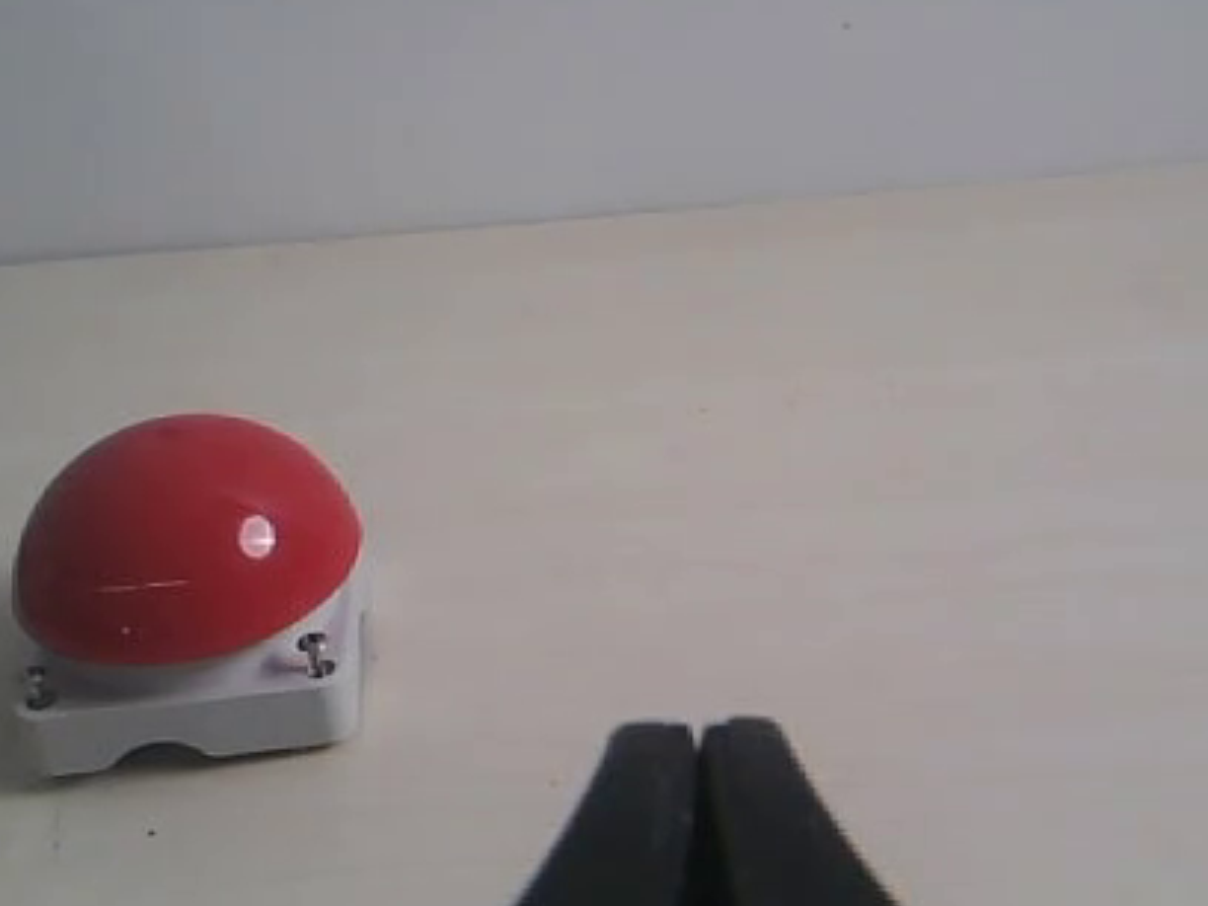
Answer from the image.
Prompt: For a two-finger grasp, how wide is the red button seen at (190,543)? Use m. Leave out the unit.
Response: 0.090

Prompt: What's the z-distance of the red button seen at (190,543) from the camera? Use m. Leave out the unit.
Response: 0.360

